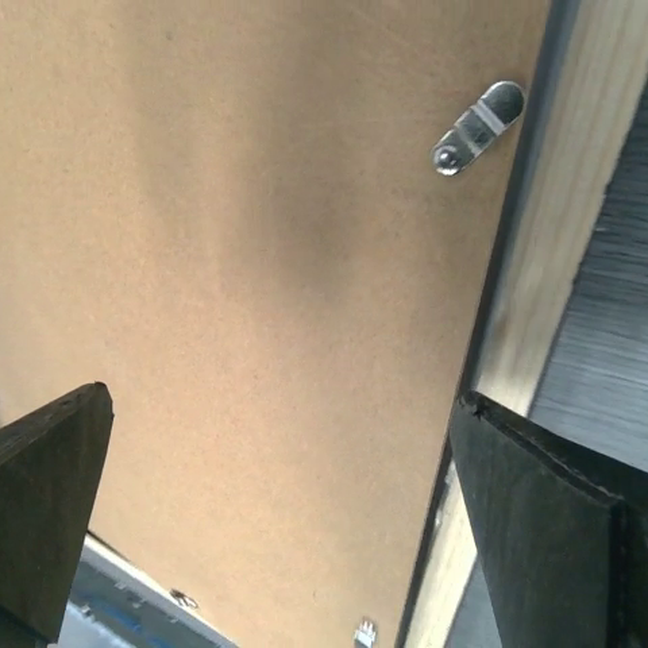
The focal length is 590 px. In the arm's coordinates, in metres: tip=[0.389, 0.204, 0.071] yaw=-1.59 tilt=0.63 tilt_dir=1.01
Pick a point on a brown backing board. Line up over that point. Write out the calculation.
Brown backing board: at (207, 246)
Spot straight below the gripper: (360, 318)
Gap right in the image ≈ -0.062 m
Gap up in the image ≈ 0.010 m
Image right, in the arm's axes = (cos(yaw), sin(yaw)) = (cos(-1.59), sin(-1.59)) = (-0.019, -1.000)
Image up, in the arm's axes = (-sin(yaw), cos(yaw)) = (1.000, -0.019)
Move = gap right × image right + gap up × image up = -0.062 × (-0.019, -1.000) + 0.010 × (1.000, -0.019) = (0.011, 0.062) m
New position = tip + move = (0.389, 0.204) + (0.011, 0.062) = (0.400, 0.266) m
Length of the move = √(0.011² + 0.062²) = 0.063 m
Lined up before moving (within 0.02 m)? 0.063 ≥ 0.02, so no
